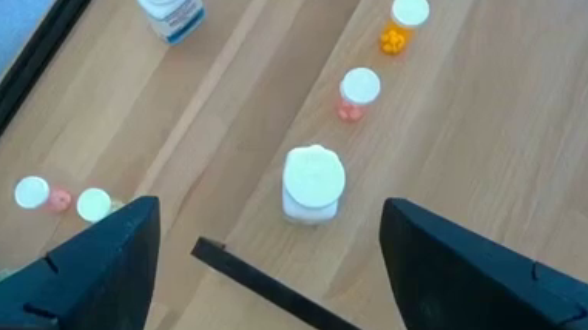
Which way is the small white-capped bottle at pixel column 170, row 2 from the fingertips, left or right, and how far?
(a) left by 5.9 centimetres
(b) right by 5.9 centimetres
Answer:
(a) left by 5.9 centimetres
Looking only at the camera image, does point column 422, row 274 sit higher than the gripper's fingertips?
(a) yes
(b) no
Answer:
(b) no
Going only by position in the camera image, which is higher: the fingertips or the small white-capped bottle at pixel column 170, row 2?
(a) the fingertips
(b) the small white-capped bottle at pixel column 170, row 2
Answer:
(b) the small white-capped bottle at pixel column 170, row 2
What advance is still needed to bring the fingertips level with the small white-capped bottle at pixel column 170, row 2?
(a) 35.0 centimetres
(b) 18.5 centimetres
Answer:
(a) 35.0 centimetres
